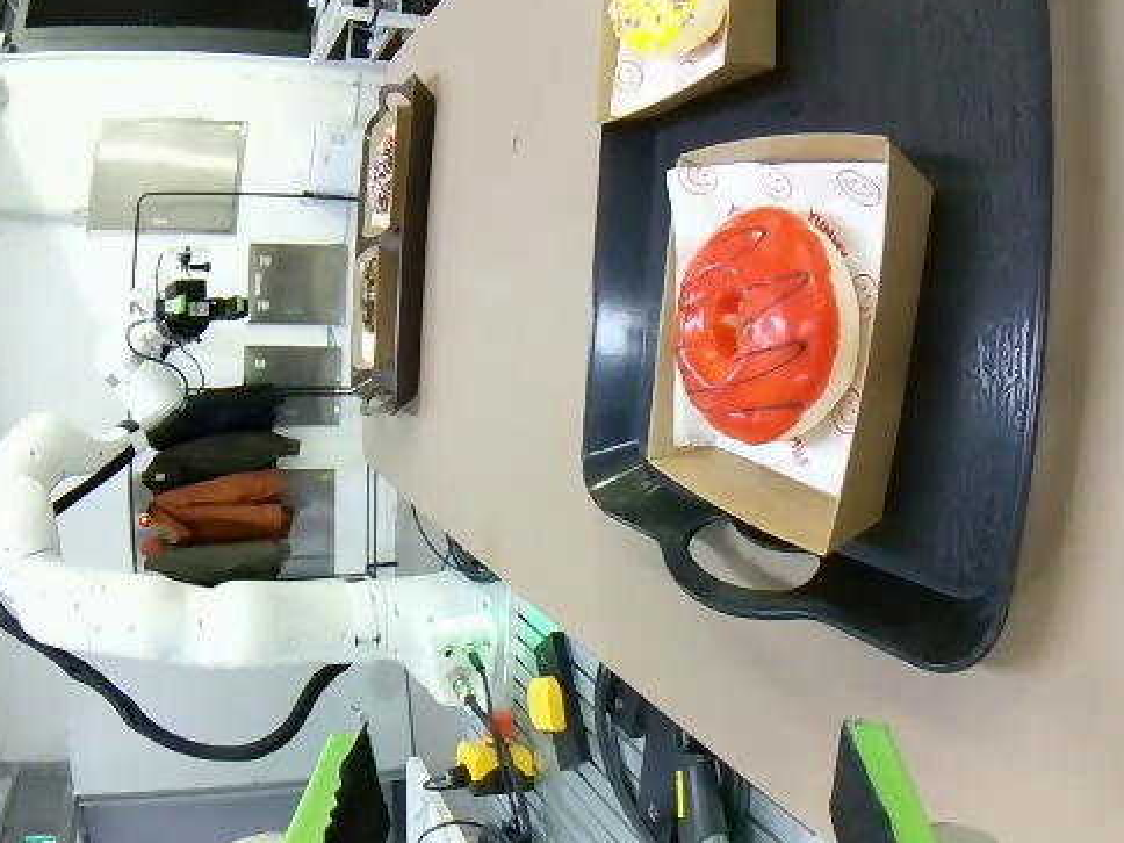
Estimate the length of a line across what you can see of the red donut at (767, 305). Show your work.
Real span ≈ 9.2 cm
Edges: (767, 207), (767, 442)
Apparent span = 442 − 207 = 235 px
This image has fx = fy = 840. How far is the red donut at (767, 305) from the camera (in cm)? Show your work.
Distance = focal length × real span / apparent span = 840 × 9.2 / 235 = 32.9 cm
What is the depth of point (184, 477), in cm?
407.4
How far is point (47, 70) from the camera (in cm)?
352.4
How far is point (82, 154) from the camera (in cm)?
369.2
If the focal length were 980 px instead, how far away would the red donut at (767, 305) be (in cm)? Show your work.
Distance = focal length × real span / apparent span = 980 × 9.2 / 235 = 38.4 cm
